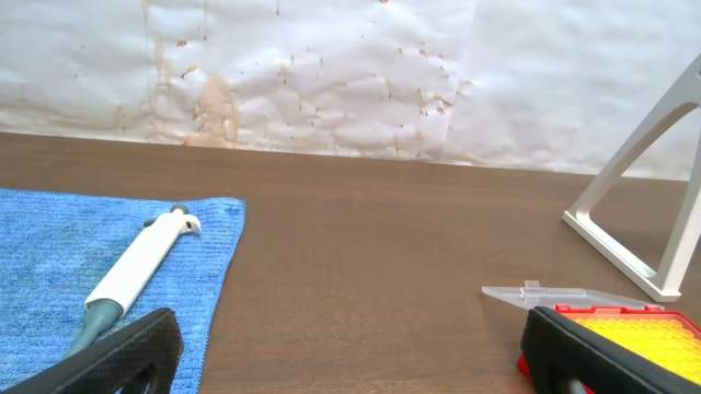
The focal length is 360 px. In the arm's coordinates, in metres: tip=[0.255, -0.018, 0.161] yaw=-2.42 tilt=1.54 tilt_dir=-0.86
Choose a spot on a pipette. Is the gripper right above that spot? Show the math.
Pipette: at (137, 268)
Spot straight below the gripper: below the picture
Gap right in the picture ≈ -0.170 m
Gap up in the picture ≈ 0.159 m
Picture right, in the arm's axes = (cos(yaw), sin(yaw)) = (cos(-2.42), sin(-2.42)) = (-0.751, -0.661)
Picture up, in the arm's axes = (-sin(yaw), cos(yaw)) = (0.661, -0.751)
Move = gap right * picture right + gap up * picture up = -0.170 * (-0.751, -0.661) + 0.159 * (0.661, -0.751) = (0.233, -0.007) m
New position = tip + move = (0.255, -0.018) + (0.233, -0.007) = (0.488, -0.025) m
Length of the move = sqrt(0.233^2 + (-0.007)^2) = 0.233 m
Lined up (within 0.02 m)? 0.233 >= 0.02, so no
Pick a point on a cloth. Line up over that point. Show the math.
Cloth: at (44, 263)
Spot straight below the gripper: below the picture
Gap right in the picture ≈ -0.267 m
Gap up in the picture ≈ 0.171 m
Picture right, in the arm's axes = (cos(yaw), sin(yaw)) = (cos(-2.42), sin(-2.42)) = (-0.751, -0.661)
Picture up, in the arm's axes = (-sin(yaw), cos(yaw)) = (0.661, -0.751)
Move = gap right * picture right + gap up * picture up = -0.267 * (-0.751, -0.661) + 0.171 * (0.661, -0.751) = (0.314, 0.048) m
New position = tip + move = (0.255, -0.018) + (0.314, 0.048) = (0.569, 0.030) m
Length of the move = sqrt(0.314^2 + 0.048^2) = 0.318 m
Lined up to begin with (within 0.02 m)? 0.318 >= 0.02, so no
